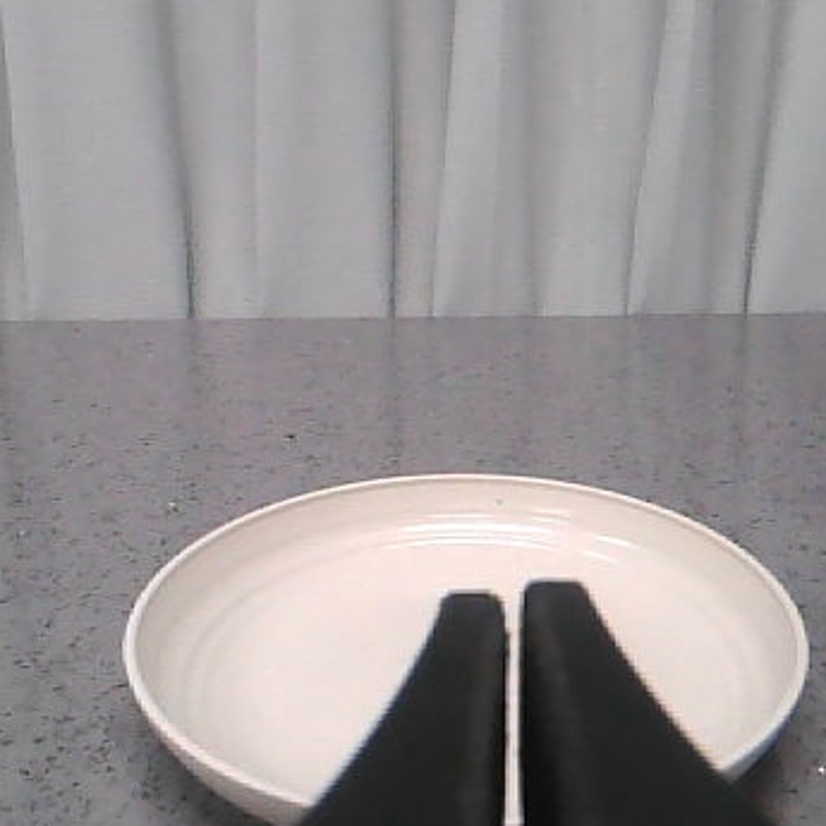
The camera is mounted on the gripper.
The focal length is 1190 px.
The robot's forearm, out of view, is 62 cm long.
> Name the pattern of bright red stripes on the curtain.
No red stripes; it's plain pale grey
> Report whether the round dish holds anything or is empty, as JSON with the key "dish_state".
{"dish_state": "empty"}
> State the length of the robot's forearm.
62 cm
> Am I, at my fingertips, closer than 680 mm to the white plate at (x=269, y=633)?
Yep
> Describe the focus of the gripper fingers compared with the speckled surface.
Fingers slightly blurry, surface sharper
